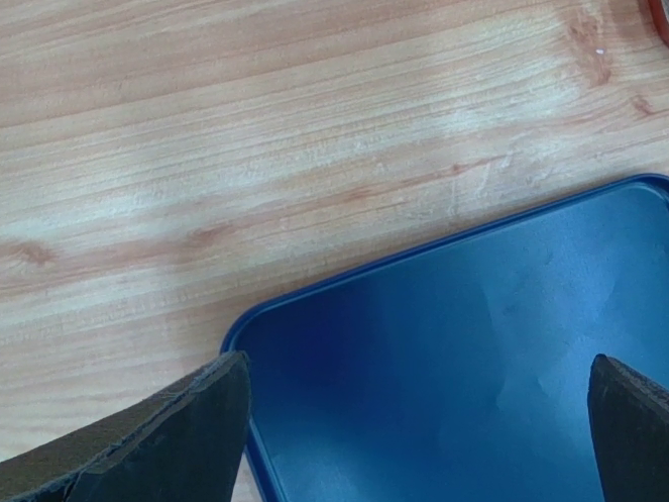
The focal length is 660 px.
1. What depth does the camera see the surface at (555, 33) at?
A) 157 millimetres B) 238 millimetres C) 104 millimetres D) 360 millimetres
B
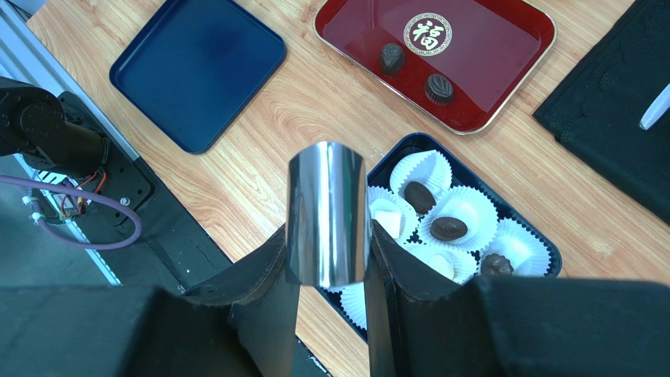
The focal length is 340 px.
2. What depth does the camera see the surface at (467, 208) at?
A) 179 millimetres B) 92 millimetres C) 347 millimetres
C
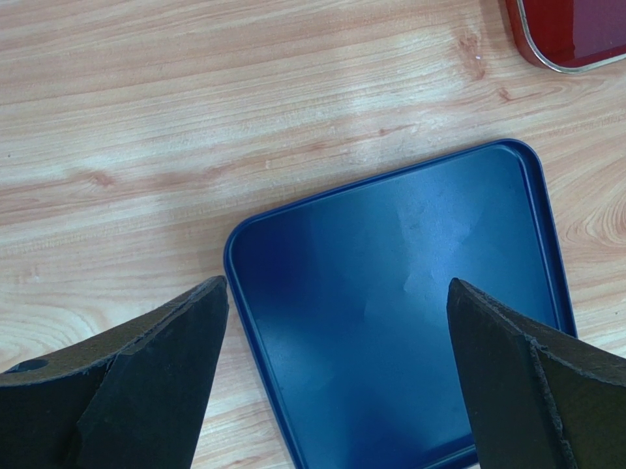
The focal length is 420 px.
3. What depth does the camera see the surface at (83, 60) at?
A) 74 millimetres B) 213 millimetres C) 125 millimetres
B
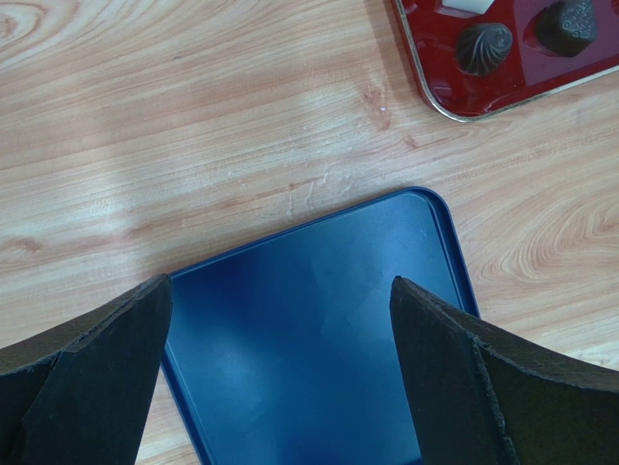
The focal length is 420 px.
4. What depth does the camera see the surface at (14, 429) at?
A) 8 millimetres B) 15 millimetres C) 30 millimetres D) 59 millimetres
D
